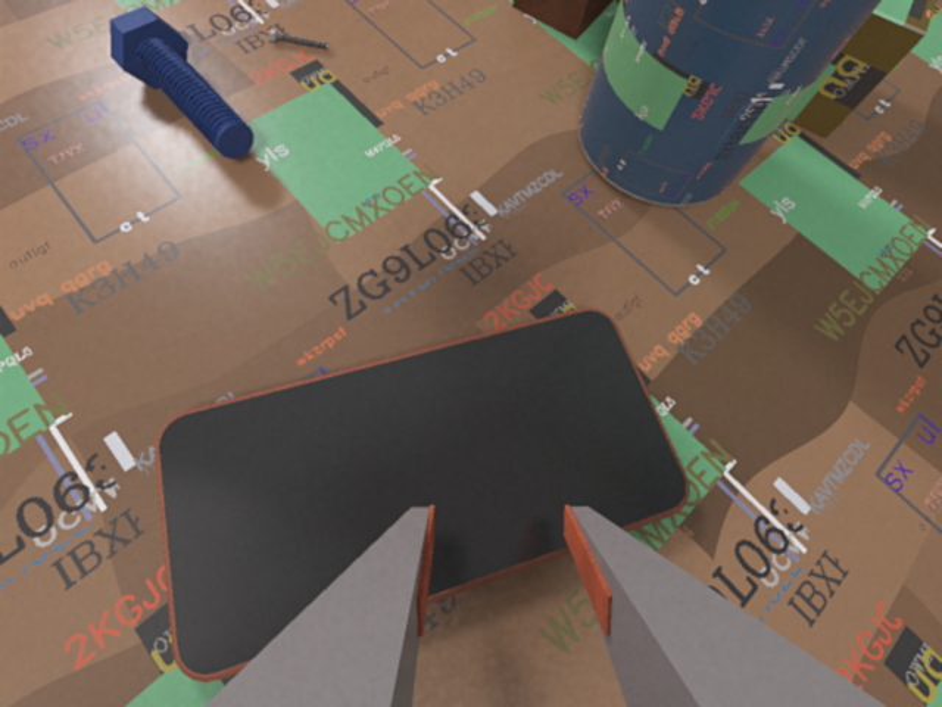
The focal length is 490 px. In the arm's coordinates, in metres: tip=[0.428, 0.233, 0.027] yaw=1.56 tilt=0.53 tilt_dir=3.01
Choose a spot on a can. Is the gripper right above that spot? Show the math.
Can: pixel (704, 87)
Going straight down, the gripper lands at: (491, 524)
Gap right in the image ≈ 0.066 m
Gap up in the image ≈ 0.130 m
Image right, in the arm's axes = (cos(yaw), sin(yaw)) = (cos(1.56), sin(1.56)) = (0.011, 1.000)
Image up, in the arm's axes = (-sin(yaw), cos(yaw)) = (-1.000, 0.011)
Move = gap right × image right + gap up × image up = 0.066 × (0.011, 1.000) + 0.130 × (-1.000, 0.011) = (-0.129, 0.067) m
Goal = tip + move = (0.428, 0.233) + (-0.129, 0.067) = (0.299, 0.300) m
Length of the move = √((-0.129)² + 0.067²) = 0.145 m
Lined up (within 0.02 m)? 0.145 ≥ 0.02, so no
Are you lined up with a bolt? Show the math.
Bolt: pixel (161, 61)
Going straight down, the gripper lands at: (491, 524)
Gap right in the image ≈ -0.128 m
Gap up in the image ≈ 0.171 m
Image right, in the arm's axes = (cos(yaw), sin(yaw)) = (cos(1.56), sin(1.56)) = (0.011, 1.000)
Image up, in the arm's axes = (-sin(yaw), cos(yaw)) = (-1.000, 0.011)
Move = gap right × image right + gap up × image up = -0.128 × (0.011, 1.000) + 0.171 × (-1.000, 0.011) = (-0.172, -0.126) m
Goal = tip + move = (0.428, 0.233) + (-0.172, -0.126) = (0.256, 0.107) m
Length of the move = √((-0.172)² + (-0.126)²) = 0.213 m
Lined up (within 0.02 m)? 0.213 ≥ 0.02, so no
